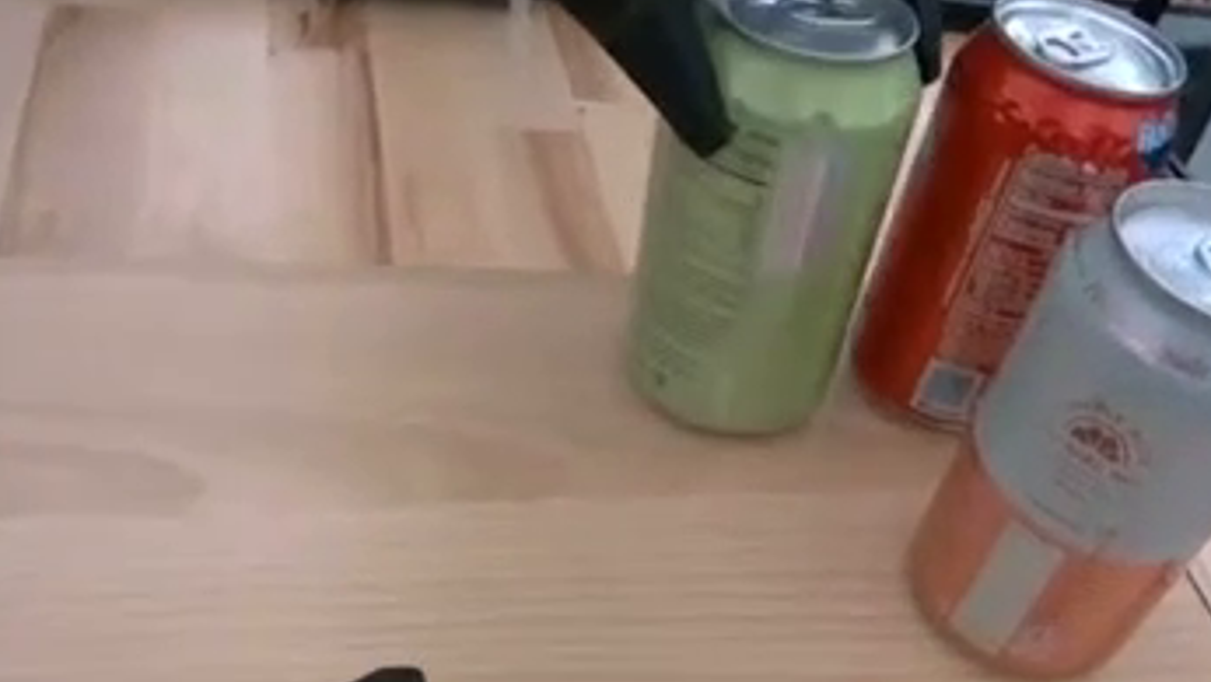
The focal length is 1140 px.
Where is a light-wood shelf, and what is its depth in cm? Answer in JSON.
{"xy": [250, 540], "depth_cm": 29.6}
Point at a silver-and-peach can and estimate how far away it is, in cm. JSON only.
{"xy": [1107, 431], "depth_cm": 25.1}
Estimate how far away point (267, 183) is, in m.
0.459
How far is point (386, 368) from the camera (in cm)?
34.5
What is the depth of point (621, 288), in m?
0.394
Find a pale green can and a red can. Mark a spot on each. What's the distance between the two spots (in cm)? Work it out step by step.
Pale green can: at (757, 208), depth ≈ 29.1 cm
Red can: at (1023, 190), depth ≈ 30.6 cm
Difference in the image plane ≈ 7.3 cm
Depth difference = 30.6 - 29.1 = 1.5 cm
Total distance = √(difference in the image plane² + depth difference²) = √(7.3² + 1.5²) = 7.5 cm
